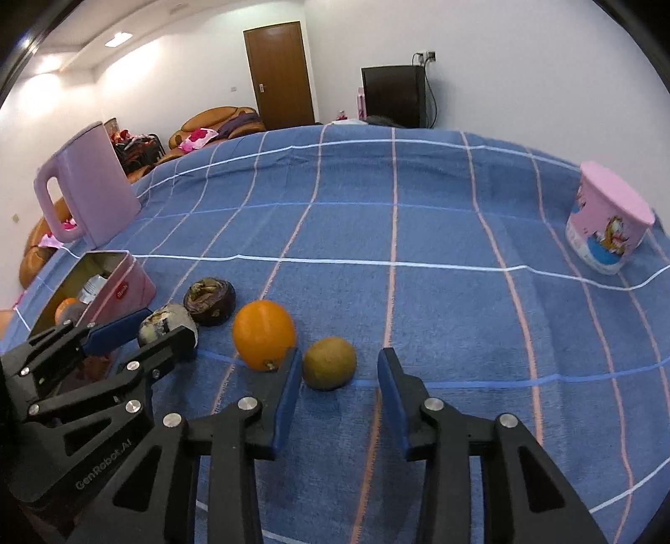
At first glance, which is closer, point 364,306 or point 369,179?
point 364,306

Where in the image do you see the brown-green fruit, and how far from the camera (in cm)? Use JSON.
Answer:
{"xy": [330, 362], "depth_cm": 11.7}

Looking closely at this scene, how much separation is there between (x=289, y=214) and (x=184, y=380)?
0.18 meters

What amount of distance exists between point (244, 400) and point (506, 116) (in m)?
1.28

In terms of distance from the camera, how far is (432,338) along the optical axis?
13.9cm

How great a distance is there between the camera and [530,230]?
20.2cm

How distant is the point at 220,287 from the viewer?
167mm

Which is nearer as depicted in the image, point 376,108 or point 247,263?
point 247,263

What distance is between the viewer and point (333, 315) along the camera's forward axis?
162 mm

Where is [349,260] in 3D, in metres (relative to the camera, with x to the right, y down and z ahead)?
(0.009, -0.021, 0.196)

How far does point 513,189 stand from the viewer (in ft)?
0.74

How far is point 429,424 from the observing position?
68mm

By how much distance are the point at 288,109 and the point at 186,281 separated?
4.29 m

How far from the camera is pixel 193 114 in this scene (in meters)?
2.80

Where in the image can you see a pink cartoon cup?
(607, 226)

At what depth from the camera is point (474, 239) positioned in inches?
7.79

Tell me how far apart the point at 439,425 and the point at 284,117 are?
444.2 centimetres

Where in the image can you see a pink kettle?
(90, 188)

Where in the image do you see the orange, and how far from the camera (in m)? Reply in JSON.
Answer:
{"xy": [264, 328], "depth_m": 0.127}

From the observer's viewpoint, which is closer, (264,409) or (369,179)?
(264,409)

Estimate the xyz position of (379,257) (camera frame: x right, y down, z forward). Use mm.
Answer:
(31, -24, 194)
